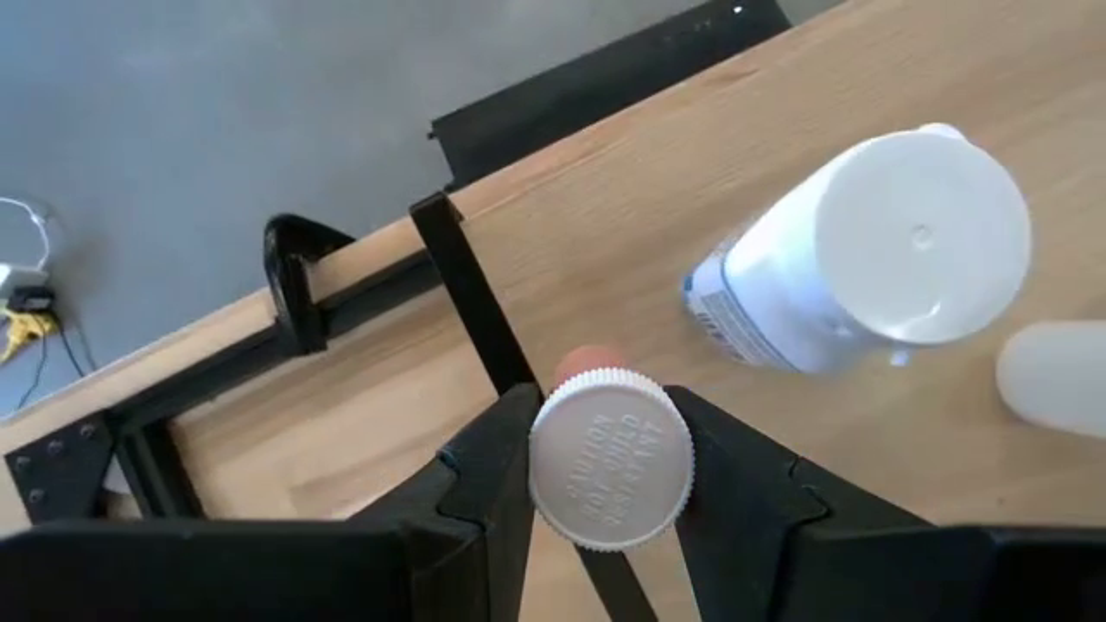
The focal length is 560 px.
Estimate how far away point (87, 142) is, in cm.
124.1
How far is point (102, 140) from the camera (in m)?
1.24
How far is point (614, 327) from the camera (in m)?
0.18
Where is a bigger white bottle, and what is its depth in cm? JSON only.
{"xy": [877, 265], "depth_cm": 9.8}
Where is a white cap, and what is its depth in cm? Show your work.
Position in the image: (612, 455)
Endpoints: (608, 550), (615, 369)
Size in pixels = √((615 − 608)² + (550 − 369)²) = 181 px
Real size ≈ 2.9 cm
Depth = focal length × real size ÷ size in pixels = 560 × 2.9 ÷ 181 = 9.0 cm
